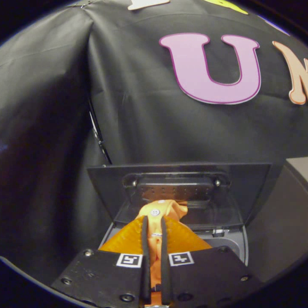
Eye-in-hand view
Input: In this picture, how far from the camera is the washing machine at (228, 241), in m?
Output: 0.255 metres
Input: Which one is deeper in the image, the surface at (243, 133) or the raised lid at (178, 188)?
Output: The surface at (243, 133)
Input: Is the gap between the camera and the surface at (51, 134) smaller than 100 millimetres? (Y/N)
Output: N
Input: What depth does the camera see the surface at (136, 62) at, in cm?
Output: 34.9 centimetres
